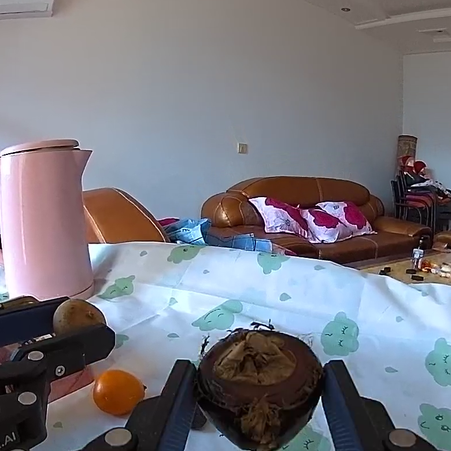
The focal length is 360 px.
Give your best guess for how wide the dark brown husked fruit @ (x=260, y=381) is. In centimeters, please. 3.9 centimeters
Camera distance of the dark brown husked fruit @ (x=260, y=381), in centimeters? 10.5 centimeters
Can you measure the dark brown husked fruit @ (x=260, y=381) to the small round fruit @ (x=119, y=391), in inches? 7.1 inches
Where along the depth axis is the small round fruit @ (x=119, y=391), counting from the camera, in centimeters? 24.2 centimeters
